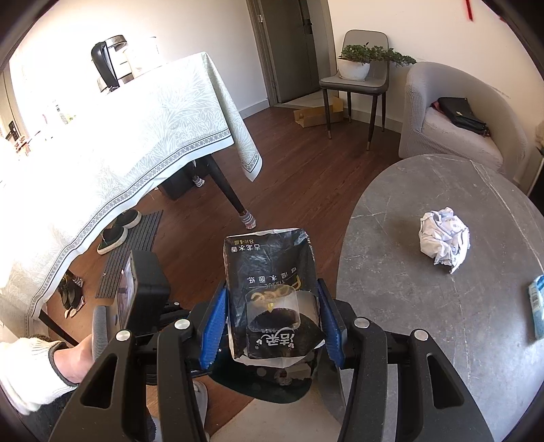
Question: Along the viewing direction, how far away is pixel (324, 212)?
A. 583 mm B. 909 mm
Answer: B

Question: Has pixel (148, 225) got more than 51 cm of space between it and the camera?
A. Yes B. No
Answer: A

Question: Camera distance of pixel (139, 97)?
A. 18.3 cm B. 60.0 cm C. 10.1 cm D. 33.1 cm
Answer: D

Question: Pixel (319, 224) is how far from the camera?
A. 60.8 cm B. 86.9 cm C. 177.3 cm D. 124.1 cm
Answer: B

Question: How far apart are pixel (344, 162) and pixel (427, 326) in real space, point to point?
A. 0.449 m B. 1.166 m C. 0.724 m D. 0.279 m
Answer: B

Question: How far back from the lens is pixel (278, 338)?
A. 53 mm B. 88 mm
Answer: B

